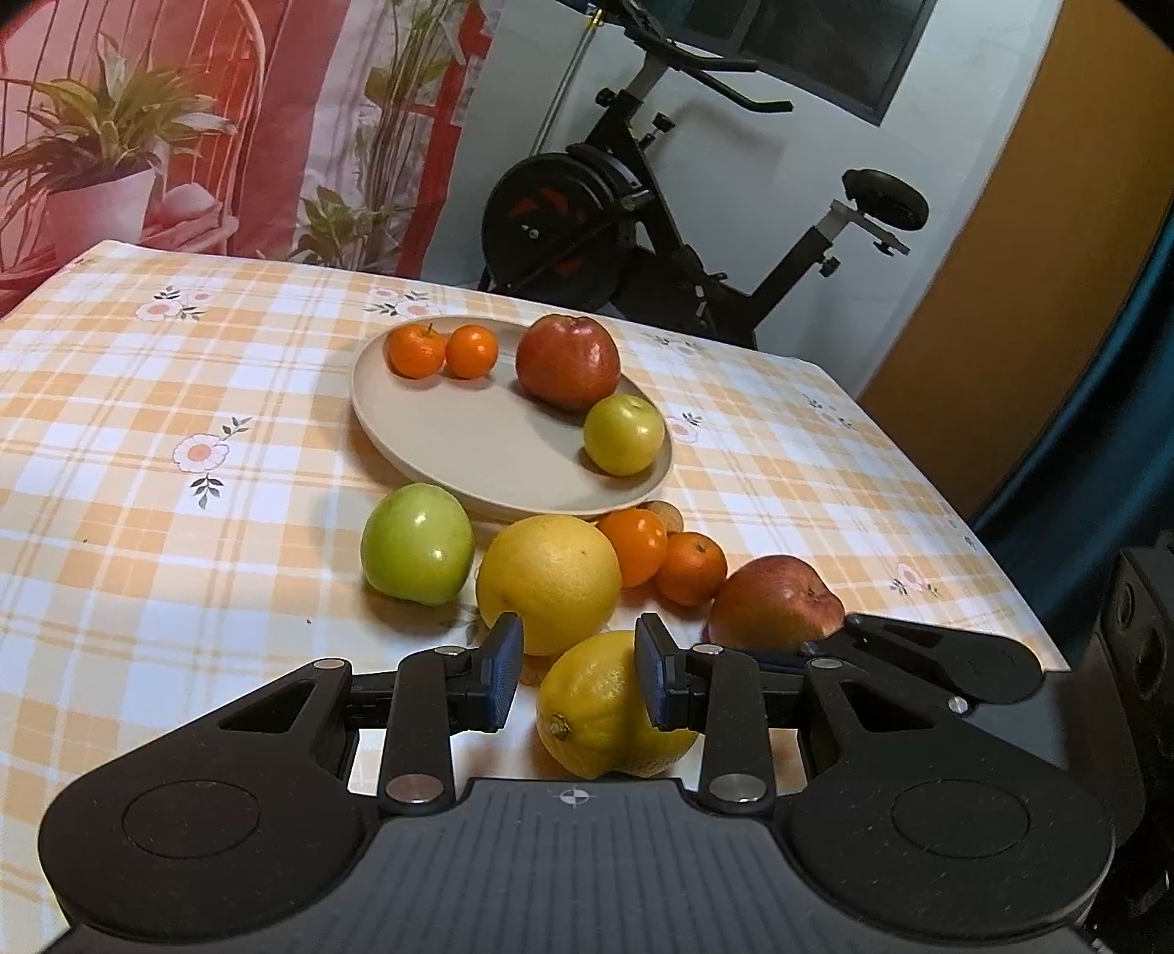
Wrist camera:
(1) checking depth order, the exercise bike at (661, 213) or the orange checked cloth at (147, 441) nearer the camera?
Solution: The orange checked cloth.
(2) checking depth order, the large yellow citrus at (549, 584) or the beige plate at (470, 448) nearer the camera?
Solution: The large yellow citrus.
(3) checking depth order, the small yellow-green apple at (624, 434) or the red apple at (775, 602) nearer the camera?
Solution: The red apple.
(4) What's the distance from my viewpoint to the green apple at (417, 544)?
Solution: Approximately 194 millimetres.
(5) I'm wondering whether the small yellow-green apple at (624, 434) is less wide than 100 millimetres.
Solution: Yes.
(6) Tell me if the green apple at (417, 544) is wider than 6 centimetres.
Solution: No.
